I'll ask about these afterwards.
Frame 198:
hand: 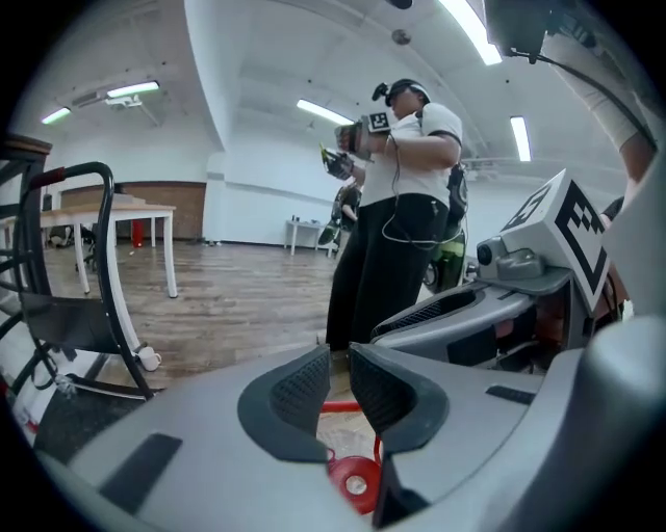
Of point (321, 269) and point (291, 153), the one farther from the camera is point (291, 153).
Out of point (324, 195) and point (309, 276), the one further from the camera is point (324, 195).
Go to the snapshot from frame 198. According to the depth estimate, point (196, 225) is 2.90m from the camera.
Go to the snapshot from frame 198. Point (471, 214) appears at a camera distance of 3.40m.
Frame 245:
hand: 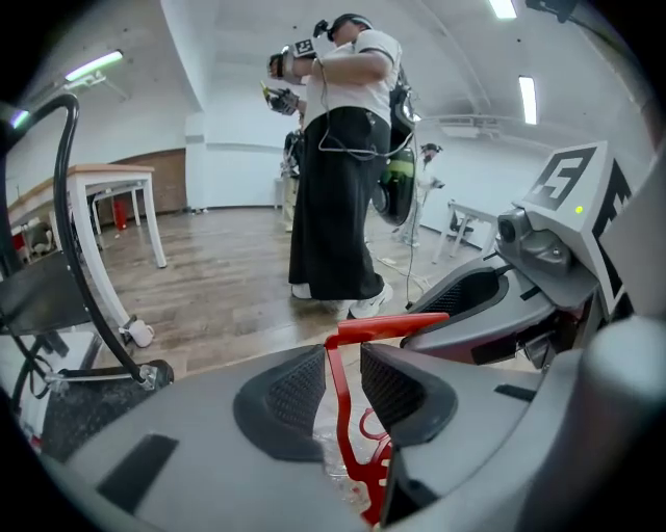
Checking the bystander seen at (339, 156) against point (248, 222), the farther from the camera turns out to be point (248, 222).
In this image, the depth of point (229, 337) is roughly 0.57m.
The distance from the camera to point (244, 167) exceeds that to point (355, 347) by 2.25m.
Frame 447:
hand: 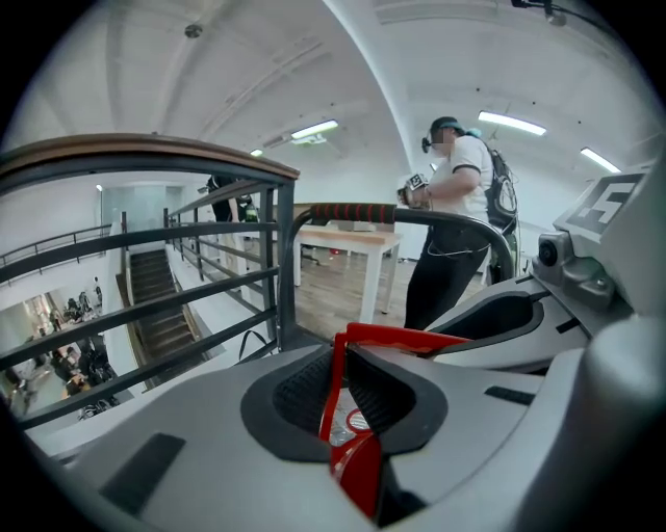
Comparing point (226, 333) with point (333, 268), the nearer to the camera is point (226, 333).
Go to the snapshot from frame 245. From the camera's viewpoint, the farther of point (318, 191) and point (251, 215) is point (251, 215).
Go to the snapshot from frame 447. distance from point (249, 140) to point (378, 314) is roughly 5.86m
